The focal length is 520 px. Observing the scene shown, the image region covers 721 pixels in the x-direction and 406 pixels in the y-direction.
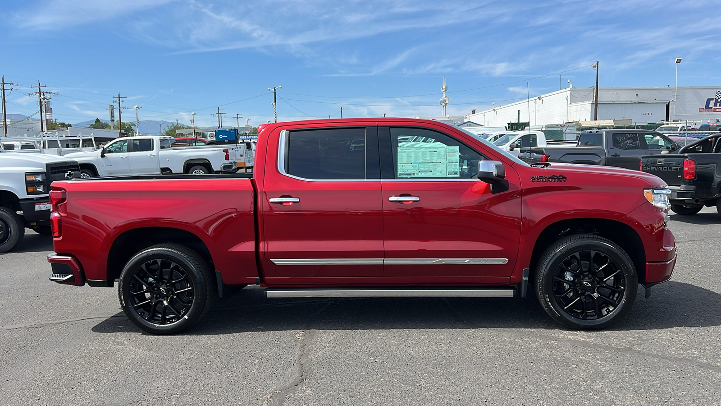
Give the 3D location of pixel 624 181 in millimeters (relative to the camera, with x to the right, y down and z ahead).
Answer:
(2217, -180, 4324)

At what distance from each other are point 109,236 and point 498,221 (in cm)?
335

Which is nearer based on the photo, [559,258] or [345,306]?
[559,258]

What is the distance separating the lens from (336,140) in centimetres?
455

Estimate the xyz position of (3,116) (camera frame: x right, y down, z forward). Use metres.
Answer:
(-47.17, -11.47, 68.19)

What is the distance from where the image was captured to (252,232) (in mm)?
4387

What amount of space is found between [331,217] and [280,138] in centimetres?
89

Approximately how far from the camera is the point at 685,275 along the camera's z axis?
20.1 feet

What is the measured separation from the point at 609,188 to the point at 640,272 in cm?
84

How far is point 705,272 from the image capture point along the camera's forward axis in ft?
20.5

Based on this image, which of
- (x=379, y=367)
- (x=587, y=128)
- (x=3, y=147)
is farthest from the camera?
(x=587, y=128)

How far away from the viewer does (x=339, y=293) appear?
446 centimetres

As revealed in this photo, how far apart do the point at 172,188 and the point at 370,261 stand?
5.96 ft

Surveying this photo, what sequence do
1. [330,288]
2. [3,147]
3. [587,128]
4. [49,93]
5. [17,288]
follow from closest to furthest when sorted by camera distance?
[330,288], [17,288], [3,147], [587,128], [49,93]

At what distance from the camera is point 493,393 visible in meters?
3.35

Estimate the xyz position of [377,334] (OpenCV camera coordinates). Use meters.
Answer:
(0.15, 1.13, 4.43)

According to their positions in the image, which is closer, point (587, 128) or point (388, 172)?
point (388, 172)

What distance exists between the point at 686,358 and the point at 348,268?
2.65 meters

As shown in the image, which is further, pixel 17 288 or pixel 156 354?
pixel 17 288

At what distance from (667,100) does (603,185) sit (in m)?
74.0

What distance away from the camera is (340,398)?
132 inches

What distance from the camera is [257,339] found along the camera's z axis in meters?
4.41

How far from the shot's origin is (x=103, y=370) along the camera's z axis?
3.89 metres
